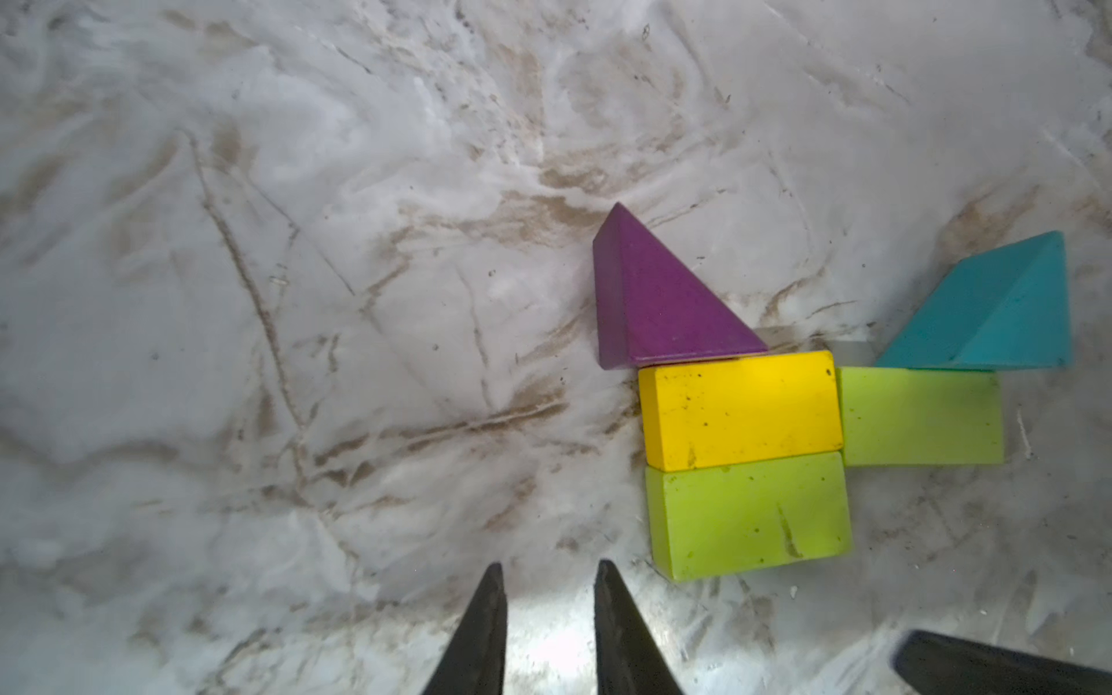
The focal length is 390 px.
max dimension of the lime green block at [739, 517]: 6 cm
